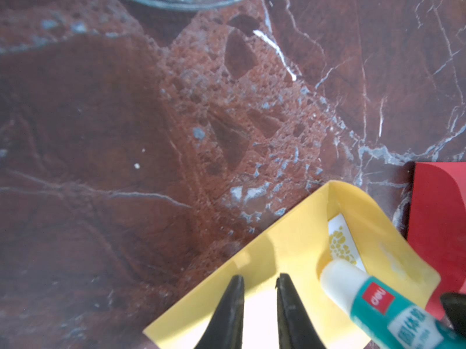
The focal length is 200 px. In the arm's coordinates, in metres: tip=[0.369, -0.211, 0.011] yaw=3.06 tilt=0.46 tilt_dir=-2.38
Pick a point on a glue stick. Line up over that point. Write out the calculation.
Glue stick: at (374, 299)
Spot straight below the gripper: (257, 278)
Gap right in the image ≈ 0.048 m
Gap up in the image ≈ -0.003 m
Image right, in the arm's axes = (cos(yaw), sin(yaw)) = (cos(3.06), sin(3.06)) = (-0.997, 0.082)
Image up, in the arm's axes = (-sin(yaw), cos(yaw)) = (-0.082, -0.997)
Move = gap right · image right + gap up · image up = 0.048 · (-0.997, 0.082) + (-0.003) · (-0.082, -0.997) = (-0.048, 0.007) m
Goal = tip + move = (0.369, -0.211) + (-0.048, 0.007) = (0.321, -0.204) m
Length of the move = √((-0.048)² + 0.007²) = 0.049 m
Lined up already (within 0.02 m)? 0.049 ≥ 0.02, so no
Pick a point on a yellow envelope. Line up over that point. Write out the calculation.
Yellow envelope: at (284, 248)
Spot straight below the gripper: (257, 278)
Gap right in the image ≈ 0.015 m
Gap up in the image ≈ 0.012 m
Image right, in the arm's axes = (cos(yaw), sin(yaw)) = (cos(3.06), sin(3.06)) = (-0.997, 0.082)
Image up, in the arm's axes = (-sin(yaw), cos(yaw)) = (-0.082, -0.997)
Move = gap right · image right + gap up · image up = 0.015 · (-0.997, 0.082) + 0.012 · (-0.082, -0.997) = (-0.016, -0.011) m
Goal = tip + move = (0.369, -0.211) + (-0.016, -0.011) = (0.353, -0.222) m
Length of the move = √((-0.016)² + (-0.011)²) = 0.019 m
Lined up already (within 0.02 m)? 0.019 < 0.02, so yes
